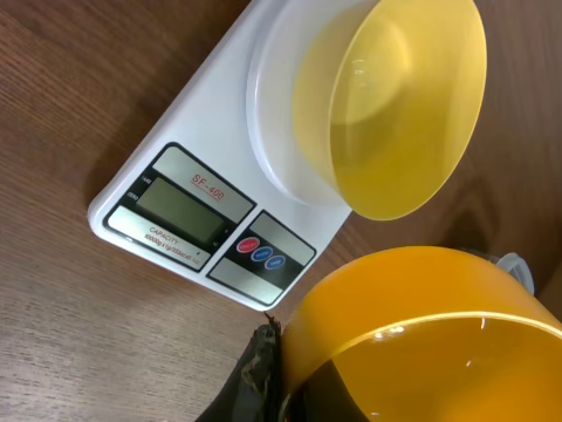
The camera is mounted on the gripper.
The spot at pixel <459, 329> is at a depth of 10.2 cm.
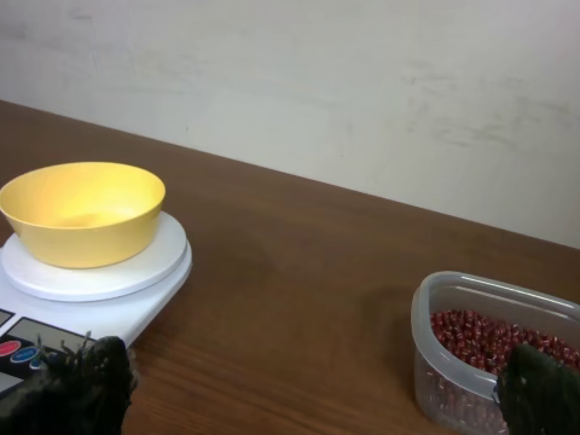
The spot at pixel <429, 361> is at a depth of 24.4 cm.
